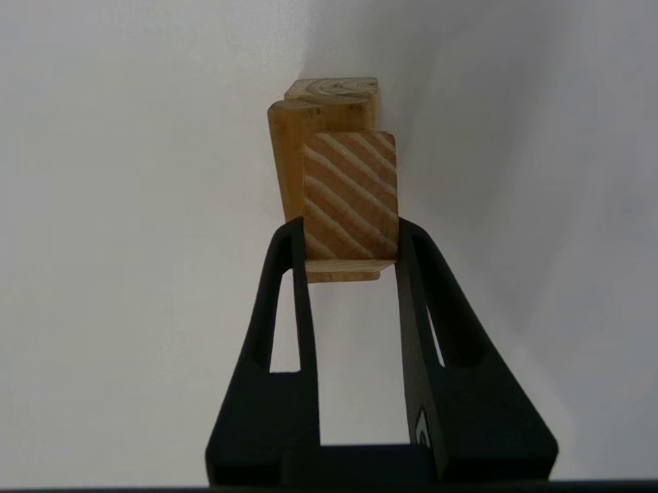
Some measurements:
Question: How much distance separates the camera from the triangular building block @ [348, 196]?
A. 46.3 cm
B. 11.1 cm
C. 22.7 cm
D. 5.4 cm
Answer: B. 11.1 cm

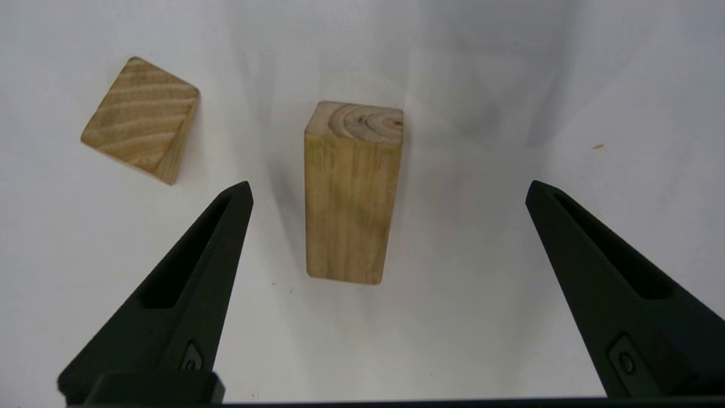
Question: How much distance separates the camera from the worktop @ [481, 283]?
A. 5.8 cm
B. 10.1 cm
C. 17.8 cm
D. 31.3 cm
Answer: C. 17.8 cm

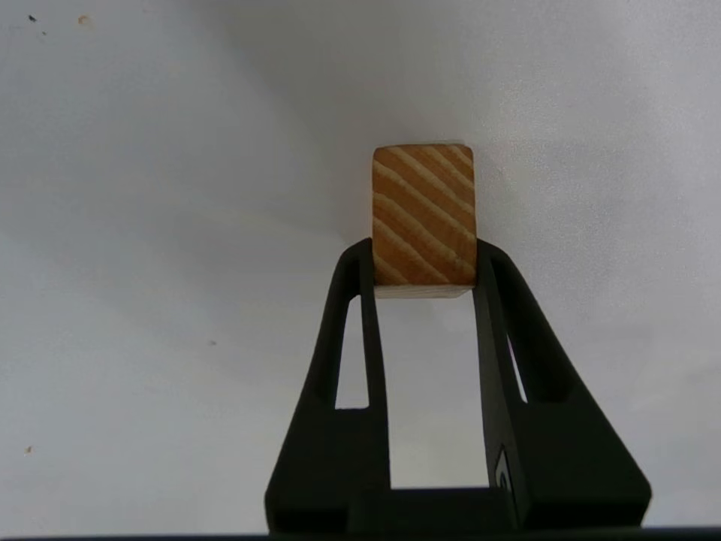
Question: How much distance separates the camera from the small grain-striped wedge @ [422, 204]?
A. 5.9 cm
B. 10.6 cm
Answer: B. 10.6 cm

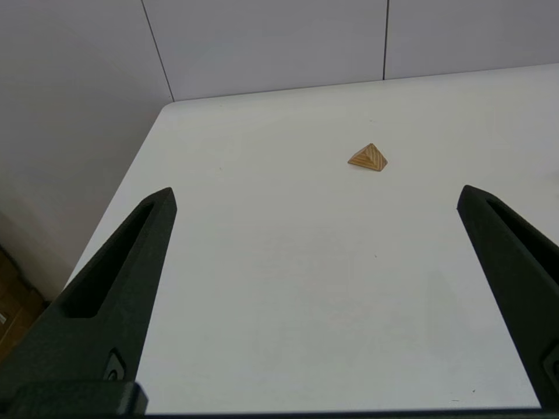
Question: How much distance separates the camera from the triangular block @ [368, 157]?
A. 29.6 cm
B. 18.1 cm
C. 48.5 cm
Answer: C. 48.5 cm

